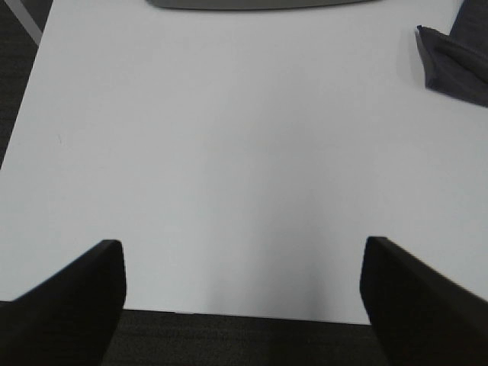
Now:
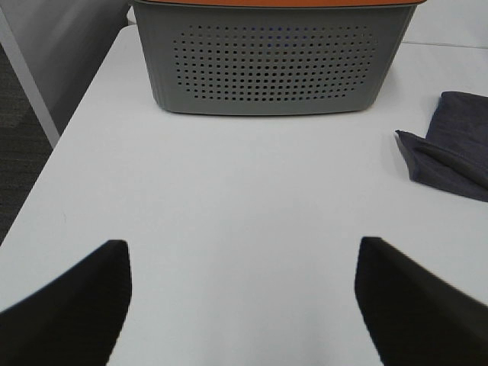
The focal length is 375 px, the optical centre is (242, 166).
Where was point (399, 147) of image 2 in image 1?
[418, 47]
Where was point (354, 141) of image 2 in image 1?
[369, 40]
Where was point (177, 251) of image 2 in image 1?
[178, 173]
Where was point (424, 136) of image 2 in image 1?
[448, 33]
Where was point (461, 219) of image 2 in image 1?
[474, 131]
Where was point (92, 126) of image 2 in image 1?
[74, 29]
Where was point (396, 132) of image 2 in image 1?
[418, 28]
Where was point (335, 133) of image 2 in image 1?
[348, 30]
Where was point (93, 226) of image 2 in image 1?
[91, 147]
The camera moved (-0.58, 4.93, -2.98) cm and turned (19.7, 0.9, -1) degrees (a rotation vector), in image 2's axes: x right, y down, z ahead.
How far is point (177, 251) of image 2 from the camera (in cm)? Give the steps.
Same point in image 1: (178, 173)
Lens distortion: small
Corrected for the turn = (178, 173) rotated by (-19.7, -0.9, 1) degrees = (166, 307)
Shift in y = 307 - 251 = 56 px
Pixels from centre = 307 - 166 = 141 px
Depth = (focal length × move down - pixels from centre × move ahead) / shift = (375 × 4.93 - 141 × (-2.98)) / 56 = (1848.75 - (-420.18)) / 56 = 2268.93 / 56 = 40.5 cm
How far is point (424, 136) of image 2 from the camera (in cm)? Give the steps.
Same point in image 1: (448, 33)
Lens distortion: small
Corrected for the turn = (448, 33) rotated by (-19.7, -0.9, 1) degrees = (430, 171)
Shift in y = 171 - 136 = 35 px
Pixels from centre = 171 - 166 = 5 px
Depth = (focal length × move down - pixels from centre × move ahead) / shift = (375 × 4.93 - 5 × (-2.98)) / 35 = (1848.75 - (-14.9)) / 35 = 1863.65 / 35 = 53.2 cm
